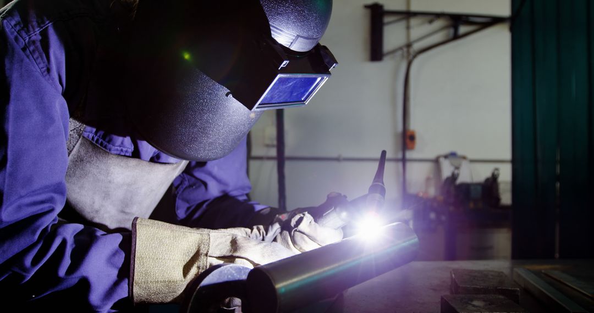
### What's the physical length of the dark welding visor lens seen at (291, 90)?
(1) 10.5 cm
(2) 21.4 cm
1

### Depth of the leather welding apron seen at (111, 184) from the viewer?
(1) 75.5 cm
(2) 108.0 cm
1

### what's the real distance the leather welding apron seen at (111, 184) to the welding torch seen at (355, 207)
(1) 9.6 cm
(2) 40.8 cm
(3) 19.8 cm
2

